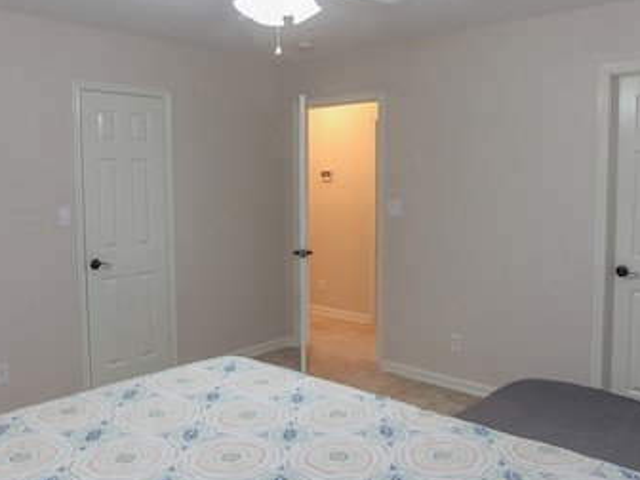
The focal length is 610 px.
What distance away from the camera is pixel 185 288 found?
445 cm

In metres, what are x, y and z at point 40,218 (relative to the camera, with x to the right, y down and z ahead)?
(-1.65, -0.13, 3.60)

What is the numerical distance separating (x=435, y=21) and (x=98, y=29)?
6.83ft

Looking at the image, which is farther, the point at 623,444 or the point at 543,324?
the point at 543,324

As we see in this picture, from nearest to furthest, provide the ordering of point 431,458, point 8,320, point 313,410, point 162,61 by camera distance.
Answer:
point 431,458 → point 313,410 → point 8,320 → point 162,61

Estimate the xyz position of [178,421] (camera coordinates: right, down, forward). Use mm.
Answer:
(-457, 584, 1973)

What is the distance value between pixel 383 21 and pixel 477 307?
191 cm

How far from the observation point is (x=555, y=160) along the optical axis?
3.63 m

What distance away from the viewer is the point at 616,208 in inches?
138

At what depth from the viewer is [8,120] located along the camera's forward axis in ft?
11.2

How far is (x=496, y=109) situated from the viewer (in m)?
3.84

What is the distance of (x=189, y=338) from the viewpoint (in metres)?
4.50

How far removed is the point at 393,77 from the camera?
4287 mm

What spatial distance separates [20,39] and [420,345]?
3200mm

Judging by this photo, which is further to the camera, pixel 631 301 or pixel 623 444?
pixel 631 301

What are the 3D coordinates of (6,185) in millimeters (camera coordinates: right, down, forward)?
(-1776, -309, 3441)

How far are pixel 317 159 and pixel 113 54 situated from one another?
2.79m

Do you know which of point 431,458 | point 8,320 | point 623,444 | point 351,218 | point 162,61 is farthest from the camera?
point 351,218

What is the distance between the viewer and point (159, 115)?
418 cm

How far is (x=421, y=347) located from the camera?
435cm

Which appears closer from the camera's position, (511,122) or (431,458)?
(431,458)

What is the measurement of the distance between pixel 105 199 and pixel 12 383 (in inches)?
48.3

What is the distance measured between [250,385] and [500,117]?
2.44 m
